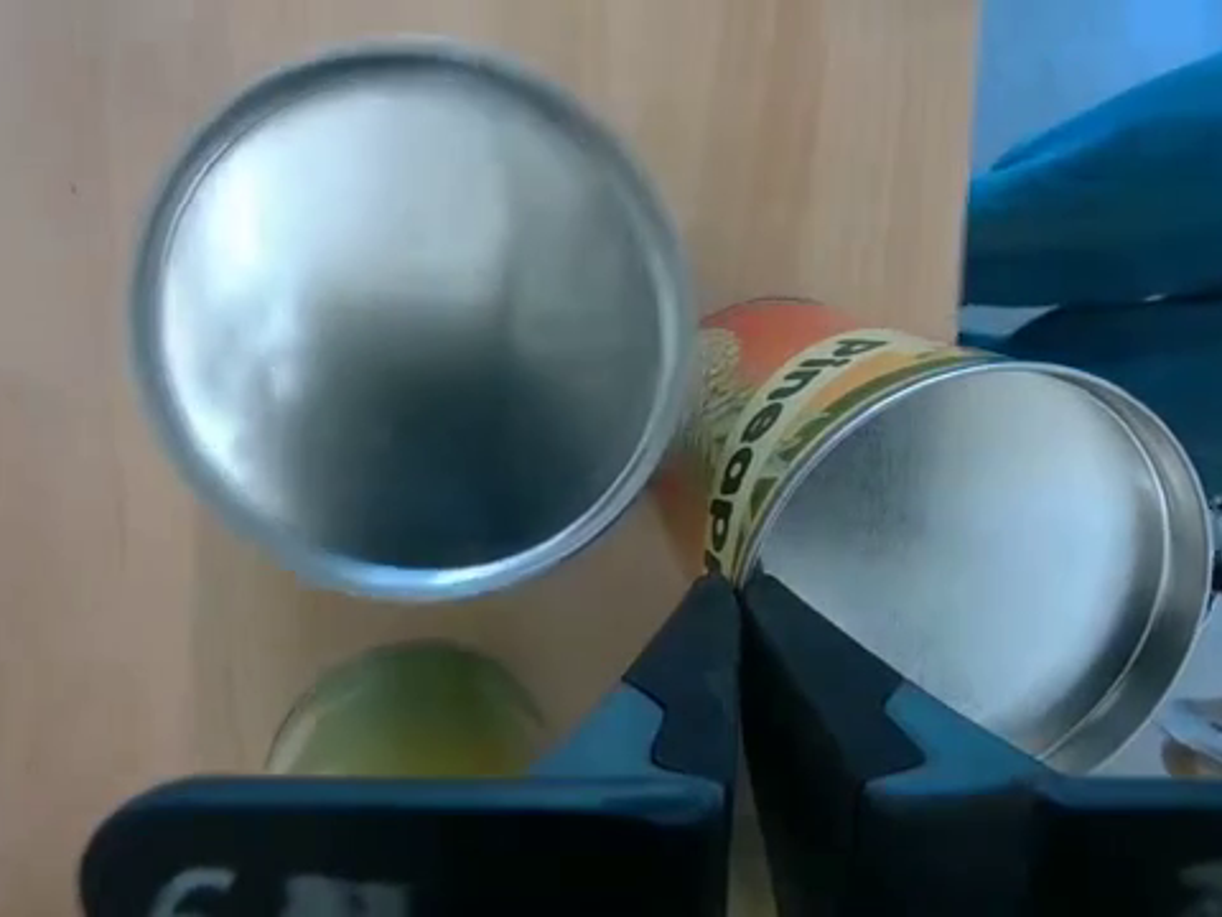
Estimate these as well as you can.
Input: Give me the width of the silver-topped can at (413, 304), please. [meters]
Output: Looks like 0.068 meters.
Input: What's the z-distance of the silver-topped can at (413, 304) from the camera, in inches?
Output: I'd say 4.1 inches.
